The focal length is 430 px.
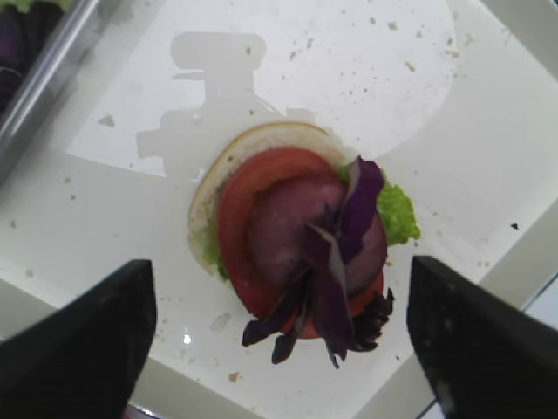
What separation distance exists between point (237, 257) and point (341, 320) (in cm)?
5.2

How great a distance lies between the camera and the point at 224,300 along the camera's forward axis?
21.9cm

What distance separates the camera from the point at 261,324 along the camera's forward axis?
0.608 feet

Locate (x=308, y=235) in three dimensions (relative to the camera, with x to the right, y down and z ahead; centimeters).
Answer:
(1.0, 1.7, 15.8)

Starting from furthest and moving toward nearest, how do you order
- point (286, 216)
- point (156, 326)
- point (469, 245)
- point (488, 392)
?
point (469, 245), point (286, 216), point (156, 326), point (488, 392)

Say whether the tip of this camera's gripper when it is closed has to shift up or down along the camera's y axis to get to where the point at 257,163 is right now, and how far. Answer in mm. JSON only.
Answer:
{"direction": "up", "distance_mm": 39}

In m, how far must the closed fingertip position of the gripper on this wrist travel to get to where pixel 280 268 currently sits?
0.050

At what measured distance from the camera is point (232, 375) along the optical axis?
0.767 ft

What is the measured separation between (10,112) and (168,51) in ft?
0.216

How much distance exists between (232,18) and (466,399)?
0.156 m

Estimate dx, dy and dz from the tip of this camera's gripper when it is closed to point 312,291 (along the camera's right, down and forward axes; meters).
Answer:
(0.011, 0.011, 0.041)

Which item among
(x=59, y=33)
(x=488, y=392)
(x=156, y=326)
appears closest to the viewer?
(x=488, y=392)

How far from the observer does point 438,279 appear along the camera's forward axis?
99 mm

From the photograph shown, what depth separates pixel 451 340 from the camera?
0.085m

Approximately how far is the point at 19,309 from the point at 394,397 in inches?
7.92

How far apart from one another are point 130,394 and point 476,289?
79 mm

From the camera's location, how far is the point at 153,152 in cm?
19.1

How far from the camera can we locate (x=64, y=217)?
7.71 inches

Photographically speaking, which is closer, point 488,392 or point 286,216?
point 488,392

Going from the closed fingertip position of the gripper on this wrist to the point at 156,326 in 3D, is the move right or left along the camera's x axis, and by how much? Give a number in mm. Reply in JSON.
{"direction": "left", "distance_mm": 32}

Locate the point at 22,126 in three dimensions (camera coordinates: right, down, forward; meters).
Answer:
(-0.084, -0.021, 0.141)

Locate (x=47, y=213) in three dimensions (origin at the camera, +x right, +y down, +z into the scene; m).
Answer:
(-0.105, 0.011, 0.194)

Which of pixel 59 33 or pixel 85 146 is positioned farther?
pixel 85 146

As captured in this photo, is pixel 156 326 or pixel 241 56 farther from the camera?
pixel 241 56

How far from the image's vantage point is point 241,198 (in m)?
0.174

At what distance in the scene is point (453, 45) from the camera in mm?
191

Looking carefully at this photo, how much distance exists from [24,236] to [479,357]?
19.4 centimetres
